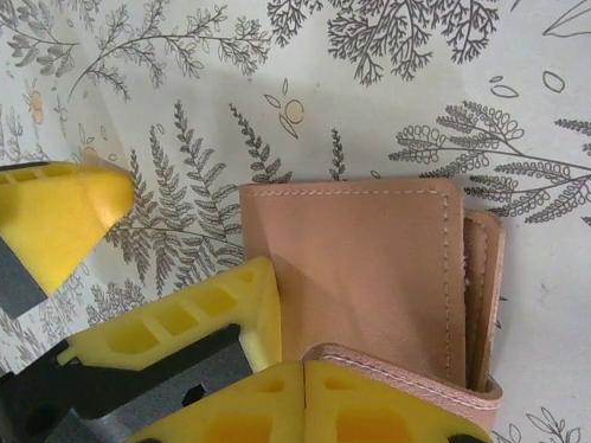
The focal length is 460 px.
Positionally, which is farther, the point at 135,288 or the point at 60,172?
the point at 135,288

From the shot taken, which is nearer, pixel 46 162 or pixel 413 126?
pixel 413 126

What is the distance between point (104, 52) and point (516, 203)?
179mm

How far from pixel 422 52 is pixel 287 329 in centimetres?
8.7

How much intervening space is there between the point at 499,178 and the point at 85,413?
0.341ft

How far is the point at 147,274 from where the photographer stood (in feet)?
0.687

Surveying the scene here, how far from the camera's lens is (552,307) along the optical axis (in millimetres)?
109

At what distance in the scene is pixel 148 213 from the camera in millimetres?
201

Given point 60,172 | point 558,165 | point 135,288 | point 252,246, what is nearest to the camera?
point 558,165

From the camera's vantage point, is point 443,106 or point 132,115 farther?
point 132,115

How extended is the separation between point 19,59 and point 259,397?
0.257 m

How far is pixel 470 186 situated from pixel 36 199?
0.161 m

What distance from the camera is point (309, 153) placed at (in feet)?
0.470

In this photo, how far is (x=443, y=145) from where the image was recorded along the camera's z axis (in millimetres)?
117

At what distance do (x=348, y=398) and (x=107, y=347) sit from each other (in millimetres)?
58

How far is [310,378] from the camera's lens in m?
0.081

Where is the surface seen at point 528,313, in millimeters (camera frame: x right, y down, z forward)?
(57, 22, 112)

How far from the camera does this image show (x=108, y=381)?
0.096 meters

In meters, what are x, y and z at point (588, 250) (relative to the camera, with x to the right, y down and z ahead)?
(0.065, 0.006, 0.102)

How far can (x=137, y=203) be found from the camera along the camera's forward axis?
205 mm

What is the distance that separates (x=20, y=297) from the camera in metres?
0.194

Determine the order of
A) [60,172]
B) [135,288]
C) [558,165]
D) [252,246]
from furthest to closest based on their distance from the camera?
[135,288] > [60,172] > [252,246] > [558,165]

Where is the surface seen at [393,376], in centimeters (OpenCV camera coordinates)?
(2.1, 3.3, 10.0)
